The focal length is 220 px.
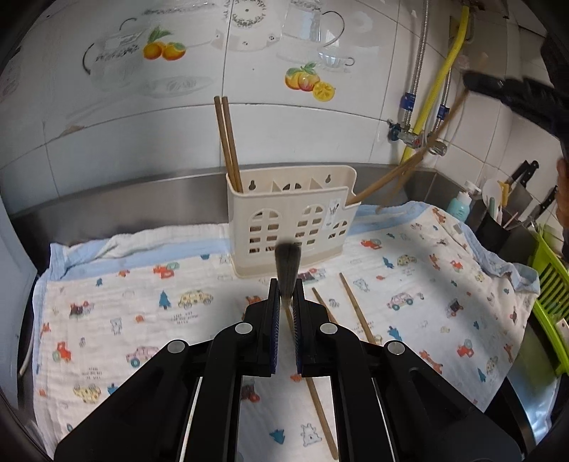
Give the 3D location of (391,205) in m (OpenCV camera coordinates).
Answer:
(0.295, -0.068, 0.567)

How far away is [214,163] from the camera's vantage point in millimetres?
344

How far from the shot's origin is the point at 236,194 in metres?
0.228

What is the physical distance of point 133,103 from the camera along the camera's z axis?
223 millimetres

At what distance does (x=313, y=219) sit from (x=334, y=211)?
3.3cm

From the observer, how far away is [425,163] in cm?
55.9

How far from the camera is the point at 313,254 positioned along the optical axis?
34.2 cm

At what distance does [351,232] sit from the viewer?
0.440 metres

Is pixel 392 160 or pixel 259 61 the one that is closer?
pixel 259 61

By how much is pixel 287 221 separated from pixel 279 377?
0.622 feet

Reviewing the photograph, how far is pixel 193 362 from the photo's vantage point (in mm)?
64

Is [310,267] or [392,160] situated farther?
[392,160]

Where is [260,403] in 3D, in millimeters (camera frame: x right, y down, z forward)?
(-28, 186, 178)

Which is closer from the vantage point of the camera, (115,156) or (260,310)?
(260,310)

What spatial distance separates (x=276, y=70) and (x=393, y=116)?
11.69 inches

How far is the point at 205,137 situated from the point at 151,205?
0.141 m

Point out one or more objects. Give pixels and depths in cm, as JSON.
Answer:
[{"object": "white cartoon-print cloth", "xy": [142, 320], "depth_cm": 22.7}]

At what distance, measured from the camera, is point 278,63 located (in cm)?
27.3
